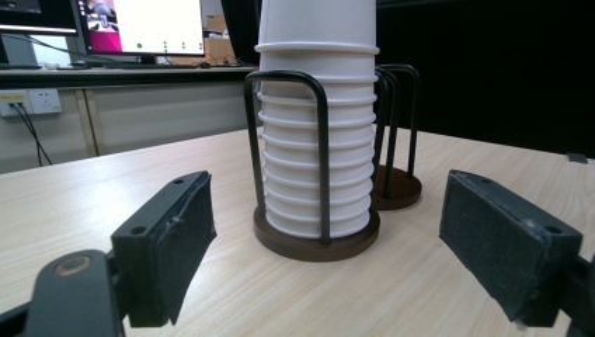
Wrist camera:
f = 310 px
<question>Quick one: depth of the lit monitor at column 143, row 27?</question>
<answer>160.4 centimeters.</answer>
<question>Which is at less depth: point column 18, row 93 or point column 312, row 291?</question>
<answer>Point column 312, row 291.</answer>
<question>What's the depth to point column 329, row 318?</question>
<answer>17.0 centimeters.</answer>
